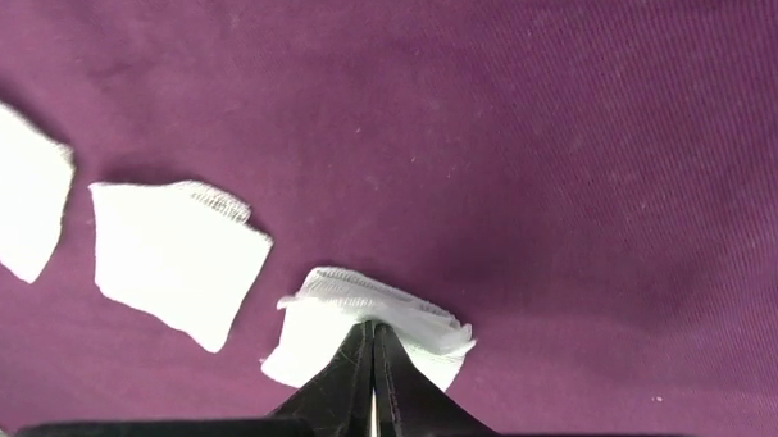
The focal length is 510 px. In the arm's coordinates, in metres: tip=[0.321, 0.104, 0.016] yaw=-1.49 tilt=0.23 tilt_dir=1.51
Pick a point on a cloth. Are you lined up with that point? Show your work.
Cloth: at (535, 113)
Where the gripper would land: (378, 318)
Error right in the image ~ 0.029 m
Error up in the image ~ 0.076 m
Image right, in the arm's axes = (cos(yaw), sin(yaw)) = (cos(-1.49), sin(-1.49)) = (0.081, -0.997)
Image up, in the arm's axes = (-sin(yaw), cos(yaw)) = (0.997, 0.081)
Move = error right * image right + error up * image up = 0.029 * (0.081, -0.997) + 0.076 * (0.997, 0.081) = (0.078, -0.023) m
Goal = tip + move = (0.321, 0.104) + (0.078, -0.023) = (0.399, 0.081) m
Distance to move = sqrt(0.078**2 + (-0.023)**2) = 0.081 m
Lined up (within 0.02 m)? 0.081 >= 0.02, so no
